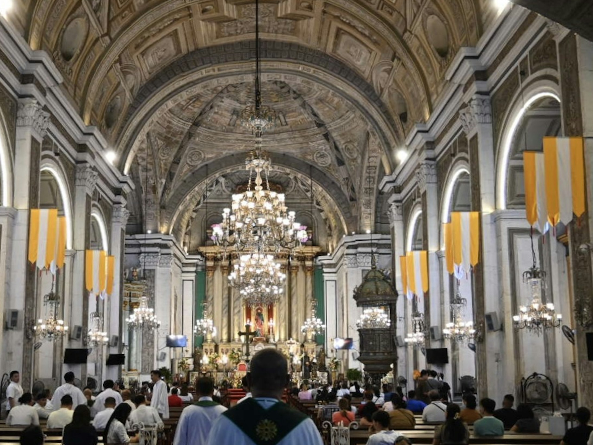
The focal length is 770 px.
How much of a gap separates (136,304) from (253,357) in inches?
1026

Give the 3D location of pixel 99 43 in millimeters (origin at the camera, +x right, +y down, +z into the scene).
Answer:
(-4591, -4146, 17802)

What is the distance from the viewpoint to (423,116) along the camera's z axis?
63.5 ft

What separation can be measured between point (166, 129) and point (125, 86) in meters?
6.90

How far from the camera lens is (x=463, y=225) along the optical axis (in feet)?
46.3

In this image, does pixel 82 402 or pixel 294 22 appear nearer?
pixel 82 402

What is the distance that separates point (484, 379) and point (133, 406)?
6.78 metres

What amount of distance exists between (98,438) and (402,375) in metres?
14.9

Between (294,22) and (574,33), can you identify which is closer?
(574,33)

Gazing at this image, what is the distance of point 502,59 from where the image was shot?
540 inches

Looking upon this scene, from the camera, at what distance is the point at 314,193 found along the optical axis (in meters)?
32.5

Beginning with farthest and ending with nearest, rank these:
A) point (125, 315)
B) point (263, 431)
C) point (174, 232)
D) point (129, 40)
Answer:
point (174, 232) > point (125, 315) > point (129, 40) > point (263, 431)

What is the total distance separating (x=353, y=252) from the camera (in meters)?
29.3

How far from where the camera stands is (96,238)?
2155cm

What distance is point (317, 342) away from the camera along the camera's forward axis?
112ft

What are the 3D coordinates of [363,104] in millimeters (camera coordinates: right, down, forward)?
(1907, -3360, 22168)

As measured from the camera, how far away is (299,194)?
1418 inches

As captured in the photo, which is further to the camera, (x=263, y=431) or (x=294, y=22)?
(x=294, y=22)

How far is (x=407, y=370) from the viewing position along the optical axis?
21231mm

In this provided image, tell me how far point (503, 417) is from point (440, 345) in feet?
25.0

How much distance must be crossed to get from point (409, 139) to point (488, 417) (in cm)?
1185

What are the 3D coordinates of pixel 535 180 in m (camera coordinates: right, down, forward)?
(3.14, -0.55, 10.28)

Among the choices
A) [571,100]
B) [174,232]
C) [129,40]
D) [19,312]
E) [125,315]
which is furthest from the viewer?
[174,232]
